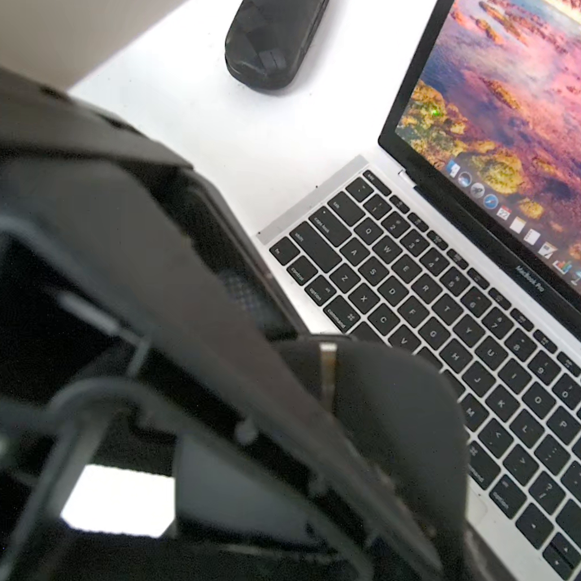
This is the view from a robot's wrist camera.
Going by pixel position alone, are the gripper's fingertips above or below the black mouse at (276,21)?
below

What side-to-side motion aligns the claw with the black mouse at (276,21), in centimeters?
3.3cm left

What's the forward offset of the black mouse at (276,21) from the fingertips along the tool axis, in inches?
12.6in

